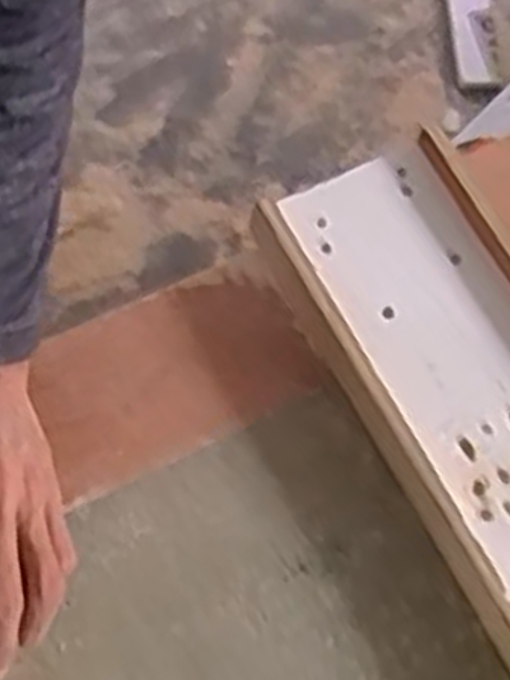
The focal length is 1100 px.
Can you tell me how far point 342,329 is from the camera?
567mm

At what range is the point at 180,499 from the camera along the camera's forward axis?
55.2cm

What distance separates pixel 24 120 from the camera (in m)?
0.477

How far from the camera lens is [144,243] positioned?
1.470 meters

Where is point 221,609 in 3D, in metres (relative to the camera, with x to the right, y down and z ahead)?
(-0.016, 0.132, 0.535)

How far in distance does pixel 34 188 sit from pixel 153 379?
0.416 feet

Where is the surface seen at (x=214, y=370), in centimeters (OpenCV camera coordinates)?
(-2.2, 1.6, 58.2)

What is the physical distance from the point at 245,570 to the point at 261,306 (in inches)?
5.67

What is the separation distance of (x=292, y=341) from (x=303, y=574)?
0.414 ft

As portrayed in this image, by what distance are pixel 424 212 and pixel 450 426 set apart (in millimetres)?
121

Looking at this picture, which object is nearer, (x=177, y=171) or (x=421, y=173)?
(x=421, y=173)

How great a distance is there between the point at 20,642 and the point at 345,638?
0.518 ft

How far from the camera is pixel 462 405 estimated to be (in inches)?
22.43

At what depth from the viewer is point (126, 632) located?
0.528 m

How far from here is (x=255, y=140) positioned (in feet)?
5.077

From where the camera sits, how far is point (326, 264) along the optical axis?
1.967ft

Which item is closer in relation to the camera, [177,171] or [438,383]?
[438,383]

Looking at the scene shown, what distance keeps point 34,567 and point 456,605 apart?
8.26 inches

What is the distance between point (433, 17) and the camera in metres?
1.644

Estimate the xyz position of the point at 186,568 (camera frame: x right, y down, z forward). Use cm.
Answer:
(-3.4, 11.4, 54.1)
